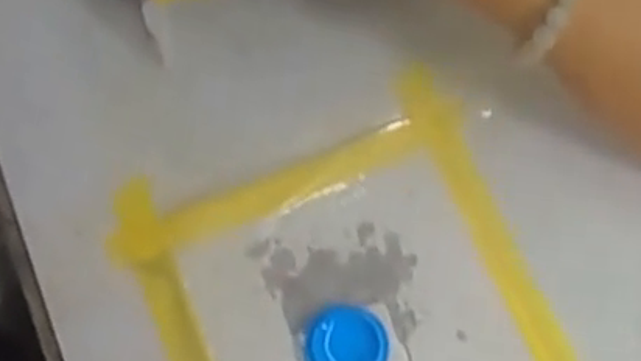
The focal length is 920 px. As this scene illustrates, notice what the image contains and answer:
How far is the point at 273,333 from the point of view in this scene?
0.335 meters

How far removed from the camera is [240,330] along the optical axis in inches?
13.23

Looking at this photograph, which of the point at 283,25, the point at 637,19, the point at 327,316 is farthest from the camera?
the point at 283,25

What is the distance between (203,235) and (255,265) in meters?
0.024

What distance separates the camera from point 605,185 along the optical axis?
35.4 cm

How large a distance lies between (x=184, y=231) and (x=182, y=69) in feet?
0.219

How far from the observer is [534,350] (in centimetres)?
33.5

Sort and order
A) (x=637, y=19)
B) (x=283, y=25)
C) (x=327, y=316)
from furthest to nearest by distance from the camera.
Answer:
1. (x=283, y=25)
2. (x=327, y=316)
3. (x=637, y=19)

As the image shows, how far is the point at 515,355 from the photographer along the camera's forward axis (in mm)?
334

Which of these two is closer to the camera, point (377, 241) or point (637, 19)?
point (637, 19)

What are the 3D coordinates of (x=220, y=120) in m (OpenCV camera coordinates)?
(-0.040, -0.024, 0.365)

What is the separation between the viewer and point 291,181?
35.8 centimetres

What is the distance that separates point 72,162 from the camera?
35.7 cm

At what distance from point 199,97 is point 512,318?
5.84 inches

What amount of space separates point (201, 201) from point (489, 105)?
4.65 inches

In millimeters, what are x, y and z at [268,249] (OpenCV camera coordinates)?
(-20, 26, 344)

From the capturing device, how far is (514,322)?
33.7cm

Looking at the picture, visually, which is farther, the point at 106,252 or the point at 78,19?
the point at 78,19

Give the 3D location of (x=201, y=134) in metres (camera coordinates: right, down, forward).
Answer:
(-0.047, -0.018, 0.363)

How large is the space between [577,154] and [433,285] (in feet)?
0.253

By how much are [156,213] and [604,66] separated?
172 millimetres

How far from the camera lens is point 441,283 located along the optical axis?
0.341 meters

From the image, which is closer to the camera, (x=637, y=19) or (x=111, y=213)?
(x=637, y=19)
